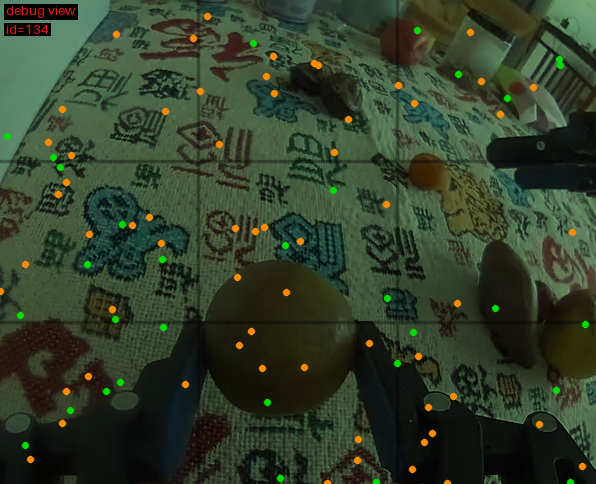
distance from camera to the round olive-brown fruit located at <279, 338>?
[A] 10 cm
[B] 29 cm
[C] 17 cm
[A]
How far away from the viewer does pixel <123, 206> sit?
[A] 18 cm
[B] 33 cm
[A]
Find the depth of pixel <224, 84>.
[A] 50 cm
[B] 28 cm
[B]
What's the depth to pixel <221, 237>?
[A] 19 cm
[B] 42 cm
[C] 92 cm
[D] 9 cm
[A]
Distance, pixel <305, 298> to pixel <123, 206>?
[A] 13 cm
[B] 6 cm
[A]
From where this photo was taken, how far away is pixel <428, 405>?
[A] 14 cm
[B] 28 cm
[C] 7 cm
[C]
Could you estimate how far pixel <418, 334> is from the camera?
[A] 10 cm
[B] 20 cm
[B]
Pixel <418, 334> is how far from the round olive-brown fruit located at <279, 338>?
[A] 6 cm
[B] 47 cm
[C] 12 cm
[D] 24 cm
[C]
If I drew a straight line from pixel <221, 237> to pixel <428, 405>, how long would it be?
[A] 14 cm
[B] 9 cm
[A]
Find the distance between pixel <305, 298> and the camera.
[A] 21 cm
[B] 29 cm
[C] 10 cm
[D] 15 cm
[C]
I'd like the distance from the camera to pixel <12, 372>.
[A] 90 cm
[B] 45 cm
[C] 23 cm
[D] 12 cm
[D]
